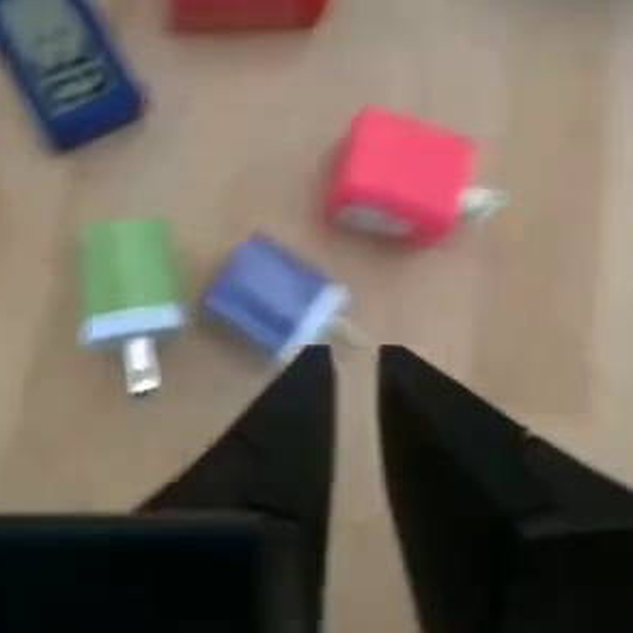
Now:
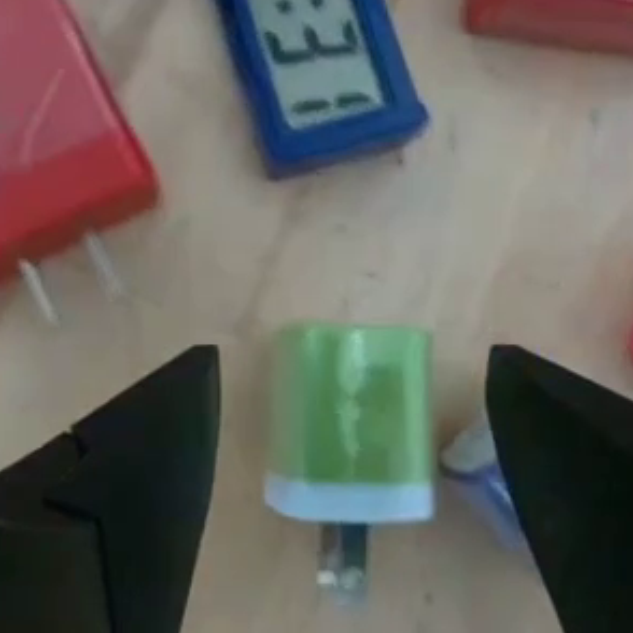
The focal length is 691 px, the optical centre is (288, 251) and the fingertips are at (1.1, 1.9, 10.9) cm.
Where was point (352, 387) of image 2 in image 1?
[120, 255]
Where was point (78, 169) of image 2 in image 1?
out of view
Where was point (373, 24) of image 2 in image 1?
[102, 40]
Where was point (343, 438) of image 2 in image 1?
[117, 284]
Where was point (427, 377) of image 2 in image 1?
[172, 241]
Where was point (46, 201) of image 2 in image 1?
out of view
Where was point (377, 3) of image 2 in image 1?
[107, 26]
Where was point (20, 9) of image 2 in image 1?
out of view
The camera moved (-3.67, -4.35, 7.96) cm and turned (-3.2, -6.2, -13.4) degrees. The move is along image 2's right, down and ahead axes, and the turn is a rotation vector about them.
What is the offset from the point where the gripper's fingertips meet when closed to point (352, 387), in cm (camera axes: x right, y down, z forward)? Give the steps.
In image 1: (120, 255)
Lens distortion: small
Without the rotation = (120, 255) rotated by (3.2, 6.2, 13.4) degrees = (204, 187)
Disparity in y = 187 - 387 = -200 px
Pixels from centre = 187 - 251 = -64 px
Depth = (focal length · move down - pixels from centre · move ahead) / disparity = (691 · (-4.35) - (-64) · 7.96) / (-200) = (-3005.85 - (-509.44)) / (-200) = -2496.41 / (-200) = 12.5 cm
Right of the camera = (x - centre x) · depth / focal length = (352 - 288) · 12.5 / 691 = 1.2 cm
Down from the camera = (y - centre y) · depth / focal length = (387 - 251) · 12.5 / 691 = 2.5 cm
From the fingertips = (right, down, depth) - fingertips = (1.2, 2.5, 12.5) - (1.1, 1.9, 10.9) = (0.1, 0.6, 1.6) cm
Between the fingers? maybe
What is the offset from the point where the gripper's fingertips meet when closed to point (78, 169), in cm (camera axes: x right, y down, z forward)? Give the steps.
In image 1: out of view, so can't triangulate
Depth ≈ 12.5 cm
Right of the camera = (x - centre x) · depth / focal length = (78 - 288) · 12.5 / 691 = -3.8 cm
Down from the camera = (y - centre y) · depth / focal length = (169 - 251) · 12.5 / 691 = -1.5 cm
From the fingertips = (right, down, depth) - fingertips = (-3.8, -1.5, 12.5) - (1.1, 1.9, 10.9) = (-4.9, -3.4, 1.6) cm
Between the fingers? no
